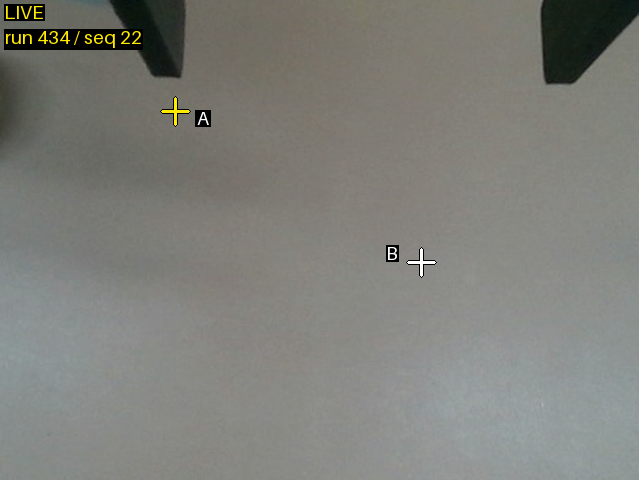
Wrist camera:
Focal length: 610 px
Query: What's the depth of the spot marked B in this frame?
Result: 58 cm.
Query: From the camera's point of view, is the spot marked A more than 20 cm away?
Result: Yes.
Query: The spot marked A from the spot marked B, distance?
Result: 28 cm.
